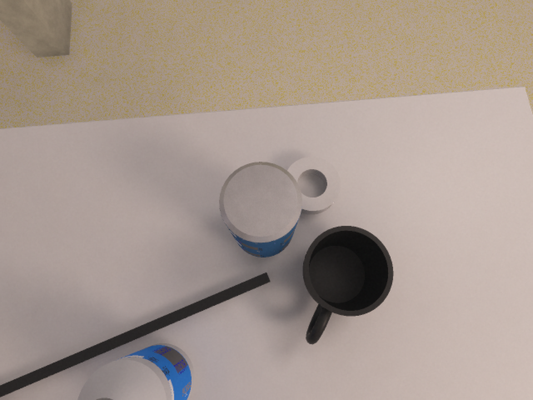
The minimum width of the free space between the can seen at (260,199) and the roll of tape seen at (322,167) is 6mm.
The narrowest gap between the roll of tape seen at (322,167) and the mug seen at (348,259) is 31mm.
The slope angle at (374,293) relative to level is 86°.
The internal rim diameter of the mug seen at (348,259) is 70mm.
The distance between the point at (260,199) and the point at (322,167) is 136mm.
